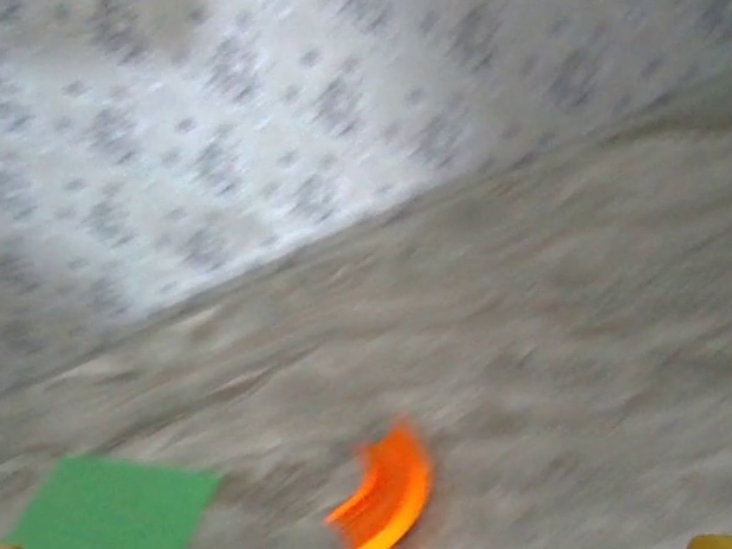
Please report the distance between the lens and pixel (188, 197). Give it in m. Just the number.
0.57

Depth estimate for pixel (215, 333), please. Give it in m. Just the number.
0.57

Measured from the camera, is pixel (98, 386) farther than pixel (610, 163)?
Yes

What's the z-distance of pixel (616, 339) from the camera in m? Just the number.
0.37

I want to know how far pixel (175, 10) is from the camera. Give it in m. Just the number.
0.48

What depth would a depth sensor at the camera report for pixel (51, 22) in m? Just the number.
0.49

